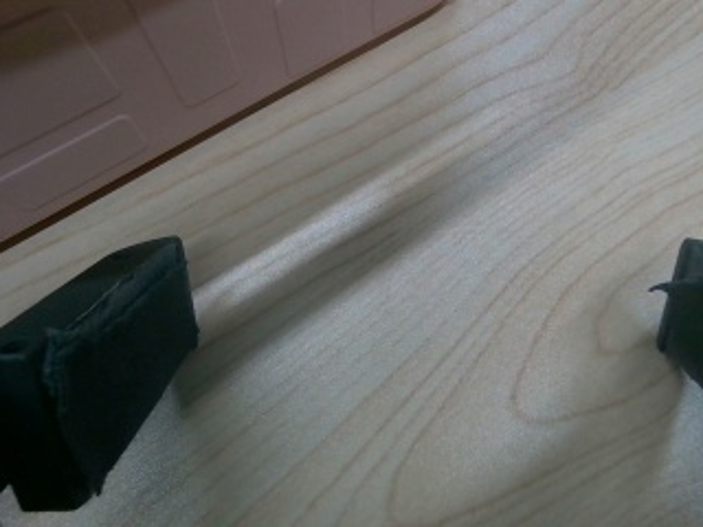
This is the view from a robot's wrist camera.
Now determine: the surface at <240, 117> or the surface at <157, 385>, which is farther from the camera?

The surface at <240, 117>

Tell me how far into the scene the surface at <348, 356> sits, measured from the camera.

94 mm

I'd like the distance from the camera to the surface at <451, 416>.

88 mm

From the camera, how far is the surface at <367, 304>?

98 mm

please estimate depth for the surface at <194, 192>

111 mm

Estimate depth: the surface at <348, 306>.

98 mm

